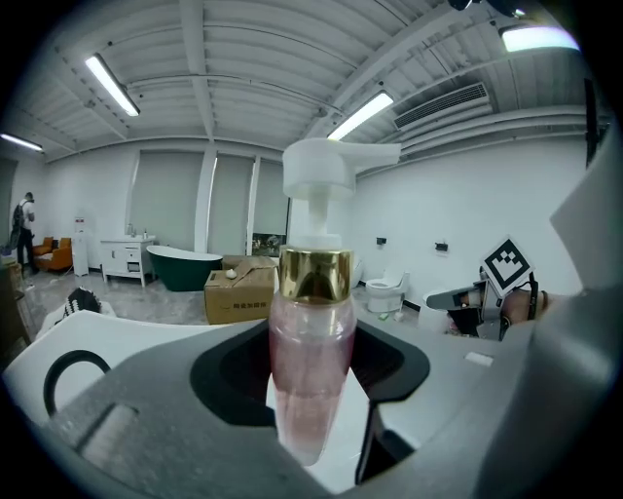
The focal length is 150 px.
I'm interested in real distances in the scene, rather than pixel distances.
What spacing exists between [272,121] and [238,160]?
1.107 meters

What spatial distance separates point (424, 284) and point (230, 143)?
4.412 meters

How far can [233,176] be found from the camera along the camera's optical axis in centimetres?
266.1

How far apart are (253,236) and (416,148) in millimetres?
3360

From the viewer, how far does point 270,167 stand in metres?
2.956

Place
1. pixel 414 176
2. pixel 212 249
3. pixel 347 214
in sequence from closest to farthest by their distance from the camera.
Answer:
pixel 414 176 → pixel 212 249 → pixel 347 214

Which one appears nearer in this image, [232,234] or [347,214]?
[232,234]

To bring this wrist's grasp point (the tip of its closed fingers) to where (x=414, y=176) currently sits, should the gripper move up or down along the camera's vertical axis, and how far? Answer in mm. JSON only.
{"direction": "up", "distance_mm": 1258}

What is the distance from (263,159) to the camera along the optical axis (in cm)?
283.9

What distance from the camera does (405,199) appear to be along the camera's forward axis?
2.309 metres

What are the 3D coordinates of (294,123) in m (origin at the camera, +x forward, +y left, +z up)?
(2.096, 0.280, 2.108)

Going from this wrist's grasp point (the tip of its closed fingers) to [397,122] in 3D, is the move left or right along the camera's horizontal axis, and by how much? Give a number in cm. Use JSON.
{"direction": "right", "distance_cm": 119.4}

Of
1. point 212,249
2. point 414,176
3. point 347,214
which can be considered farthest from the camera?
point 347,214

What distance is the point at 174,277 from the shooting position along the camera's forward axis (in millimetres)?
1743

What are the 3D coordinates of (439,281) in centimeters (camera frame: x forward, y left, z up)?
(173.0, -189.7, -52.4)

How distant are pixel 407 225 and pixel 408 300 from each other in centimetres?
129.6

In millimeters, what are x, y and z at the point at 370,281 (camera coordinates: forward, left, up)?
(2166, -928, -554)

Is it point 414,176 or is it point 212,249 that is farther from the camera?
point 212,249

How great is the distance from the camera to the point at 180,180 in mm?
2172

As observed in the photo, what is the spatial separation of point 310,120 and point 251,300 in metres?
2.806

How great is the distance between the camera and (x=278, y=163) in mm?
2999

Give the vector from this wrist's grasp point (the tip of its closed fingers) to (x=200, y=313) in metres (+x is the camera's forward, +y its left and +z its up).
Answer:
(1.359, 1.372, -0.783)

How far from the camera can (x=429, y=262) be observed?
1.898 m

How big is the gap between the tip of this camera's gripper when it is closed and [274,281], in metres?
1.584

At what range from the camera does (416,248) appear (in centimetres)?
212.6

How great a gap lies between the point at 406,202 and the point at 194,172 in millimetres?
4052

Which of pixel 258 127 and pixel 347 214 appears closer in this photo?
pixel 258 127
